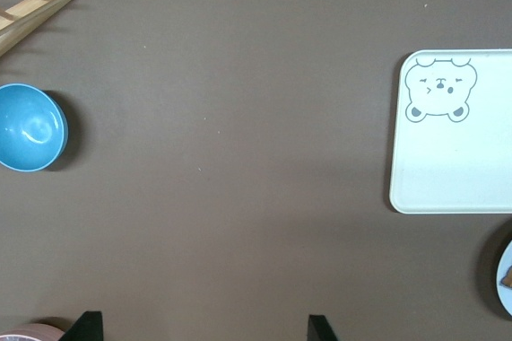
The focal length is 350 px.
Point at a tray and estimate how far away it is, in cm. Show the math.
Location: (453, 133)
Edges: (451, 50), (451, 213)
Size in the image = 213 - 50 = 163 px
Real size ≈ 26.9 cm
Depth = focal length * real size / size in the image = 350 * 26.9 / 163 = 57.8 cm
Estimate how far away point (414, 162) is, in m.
0.588
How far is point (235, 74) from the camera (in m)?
0.567
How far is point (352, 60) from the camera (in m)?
0.559
